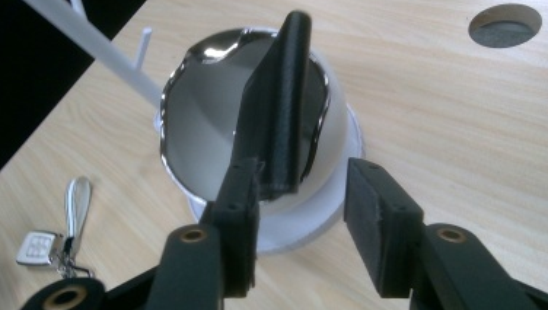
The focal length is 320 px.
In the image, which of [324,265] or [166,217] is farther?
[166,217]

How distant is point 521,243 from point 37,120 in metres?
0.786

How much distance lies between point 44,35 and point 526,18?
0.768 metres

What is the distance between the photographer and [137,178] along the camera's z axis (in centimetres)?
36.3

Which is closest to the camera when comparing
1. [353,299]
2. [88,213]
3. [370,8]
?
[353,299]

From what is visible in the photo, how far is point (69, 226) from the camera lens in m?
0.354

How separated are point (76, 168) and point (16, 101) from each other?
1.114ft

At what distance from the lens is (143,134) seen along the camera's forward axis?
1.301 ft

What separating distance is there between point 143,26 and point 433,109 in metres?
0.476

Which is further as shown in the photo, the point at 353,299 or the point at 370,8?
the point at 370,8

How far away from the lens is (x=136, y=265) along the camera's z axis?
1.001ft

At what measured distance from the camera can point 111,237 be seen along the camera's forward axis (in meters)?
0.335

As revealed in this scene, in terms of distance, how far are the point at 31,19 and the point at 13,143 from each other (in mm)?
243

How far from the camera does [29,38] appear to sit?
2.011ft

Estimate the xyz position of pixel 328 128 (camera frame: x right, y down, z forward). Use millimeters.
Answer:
(33, -16, 191)

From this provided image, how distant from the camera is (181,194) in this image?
0.325m

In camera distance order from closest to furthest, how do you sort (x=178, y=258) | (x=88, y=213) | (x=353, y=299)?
(x=178, y=258) < (x=353, y=299) < (x=88, y=213)

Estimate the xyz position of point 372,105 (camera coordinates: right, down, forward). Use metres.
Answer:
(0.088, -0.044, 0.285)

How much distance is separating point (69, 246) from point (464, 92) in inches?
16.46

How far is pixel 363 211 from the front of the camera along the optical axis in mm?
89

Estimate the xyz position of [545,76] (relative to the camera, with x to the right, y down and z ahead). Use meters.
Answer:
(0.204, -0.059, 0.238)

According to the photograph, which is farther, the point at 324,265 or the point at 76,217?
the point at 76,217

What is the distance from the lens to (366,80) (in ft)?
0.985
